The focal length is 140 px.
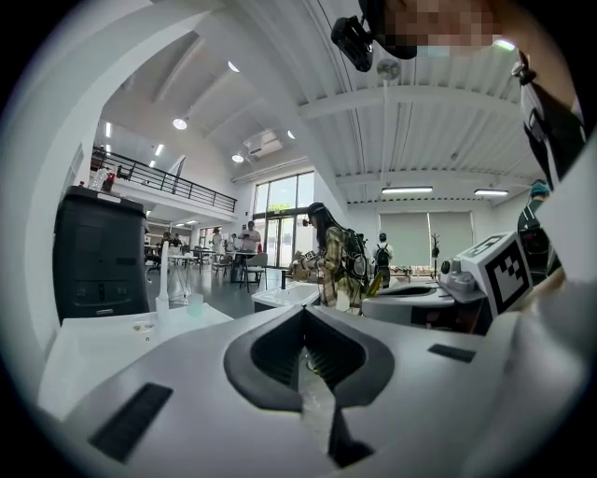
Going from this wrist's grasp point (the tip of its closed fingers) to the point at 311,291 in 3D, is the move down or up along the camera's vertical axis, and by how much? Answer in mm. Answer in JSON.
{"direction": "down", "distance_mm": 454}

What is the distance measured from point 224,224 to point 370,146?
21.248ft

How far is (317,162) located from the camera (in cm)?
230.7

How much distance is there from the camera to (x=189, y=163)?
14.502 feet

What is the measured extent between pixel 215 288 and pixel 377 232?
15.585ft

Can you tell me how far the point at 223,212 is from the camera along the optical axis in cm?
586.2

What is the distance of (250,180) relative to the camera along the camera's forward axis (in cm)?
644.8

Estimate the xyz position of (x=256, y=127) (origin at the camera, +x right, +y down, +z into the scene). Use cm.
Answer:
(-164.4, -401.3, 427.7)

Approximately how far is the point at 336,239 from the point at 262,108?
4967 mm

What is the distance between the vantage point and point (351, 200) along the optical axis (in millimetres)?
4444

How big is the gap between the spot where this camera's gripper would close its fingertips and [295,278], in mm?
4743

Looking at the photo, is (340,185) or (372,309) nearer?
(372,309)

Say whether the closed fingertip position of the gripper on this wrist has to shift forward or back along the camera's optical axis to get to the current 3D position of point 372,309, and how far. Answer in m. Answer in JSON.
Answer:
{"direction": "forward", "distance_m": 0.030}

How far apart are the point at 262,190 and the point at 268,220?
154.4cm

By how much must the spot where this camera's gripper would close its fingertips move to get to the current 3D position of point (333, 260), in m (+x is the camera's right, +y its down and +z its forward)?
(0.238, 0.128, 0.936)

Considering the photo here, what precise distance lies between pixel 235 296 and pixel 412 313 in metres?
2.68

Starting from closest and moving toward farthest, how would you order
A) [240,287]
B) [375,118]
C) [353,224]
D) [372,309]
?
[372,309] < [375,118] < [240,287] < [353,224]

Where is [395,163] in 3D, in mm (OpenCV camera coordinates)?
(1844, -1424, 2262)

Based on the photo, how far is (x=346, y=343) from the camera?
0.06 metres

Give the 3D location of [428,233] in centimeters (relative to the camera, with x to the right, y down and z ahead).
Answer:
(400.6, -9.9, 354.9)

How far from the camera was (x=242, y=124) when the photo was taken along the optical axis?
4095mm

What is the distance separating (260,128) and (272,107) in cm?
420.8

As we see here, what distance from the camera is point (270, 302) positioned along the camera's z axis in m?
0.90

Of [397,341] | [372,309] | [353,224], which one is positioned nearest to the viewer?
[397,341]

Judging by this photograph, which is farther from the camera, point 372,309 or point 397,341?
point 372,309

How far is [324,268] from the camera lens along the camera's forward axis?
42.73 inches

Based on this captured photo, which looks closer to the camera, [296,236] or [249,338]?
[249,338]
